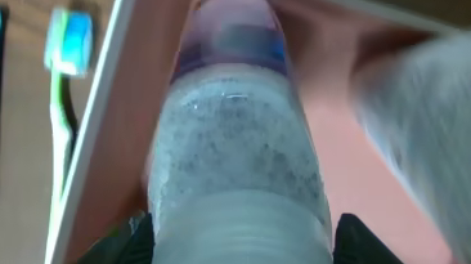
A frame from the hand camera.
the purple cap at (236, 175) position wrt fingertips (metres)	left by 0.000, up by 0.025 and back by 0.006
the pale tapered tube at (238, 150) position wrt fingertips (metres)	right by 0.000, up by 0.027 and back by 0.001
